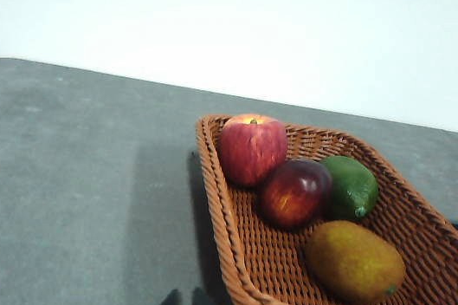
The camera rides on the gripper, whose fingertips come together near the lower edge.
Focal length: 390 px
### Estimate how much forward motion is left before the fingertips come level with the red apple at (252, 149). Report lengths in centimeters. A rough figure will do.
26 centimeters

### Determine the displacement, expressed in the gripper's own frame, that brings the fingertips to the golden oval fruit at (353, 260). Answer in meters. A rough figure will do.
right by 0.11 meters, down by 0.06 meters, forward by 0.13 meters

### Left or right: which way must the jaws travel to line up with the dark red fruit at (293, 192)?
right

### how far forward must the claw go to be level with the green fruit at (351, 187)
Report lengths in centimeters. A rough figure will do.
23 centimeters

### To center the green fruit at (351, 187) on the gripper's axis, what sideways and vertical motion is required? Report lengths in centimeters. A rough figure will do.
right by 15 centimeters, down by 4 centimeters

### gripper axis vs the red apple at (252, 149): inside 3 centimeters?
no

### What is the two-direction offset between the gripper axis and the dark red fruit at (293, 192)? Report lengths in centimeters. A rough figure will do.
right by 9 centimeters, down by 3 centimeters

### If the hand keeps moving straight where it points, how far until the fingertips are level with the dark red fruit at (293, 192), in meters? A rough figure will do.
0.21 meters

